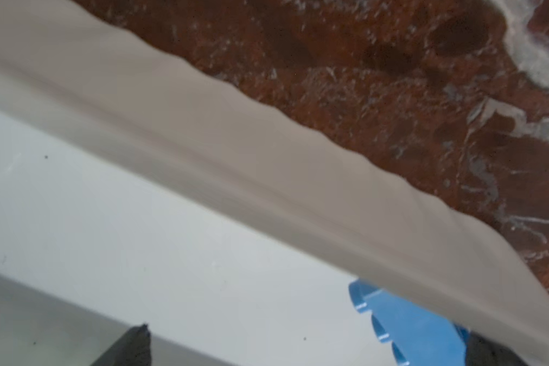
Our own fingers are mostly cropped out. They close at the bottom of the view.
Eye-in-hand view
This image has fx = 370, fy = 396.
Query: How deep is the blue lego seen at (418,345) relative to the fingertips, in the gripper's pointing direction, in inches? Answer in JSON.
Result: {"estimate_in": 0.6}
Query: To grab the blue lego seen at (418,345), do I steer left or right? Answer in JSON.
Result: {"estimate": "right"}
